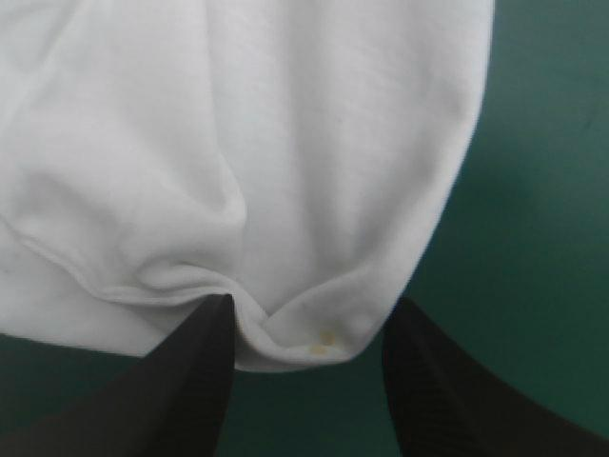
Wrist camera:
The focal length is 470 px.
Input: How far is the surface at (230, 149) from me, looking through this camera?
Options: 6 cm | 12 cm
Output: 12 cm
Input: What depth does the camera see the surface at (163, 263) at?
Options: 7 cm | 4 cm | 2 cm | 12 cm
Output: 12 cm
Input: At what distance from the camera does the surface at (386, 111) appear?
Options: 6 cm | 21 cm | 11 cm
Output: 11 cm
Input: Camera distance of the surface at (30, 159)?
Options: 11 cm | 24 cm | 110 cm | 52 cm
Output: 11 cm
Input: Which is at less depth: the surface at (323, 229) or the surface at (18, 416)?
Options: the surface at (18, 416) | the surface at (323, 229)
Output: the surface at (323, 229)
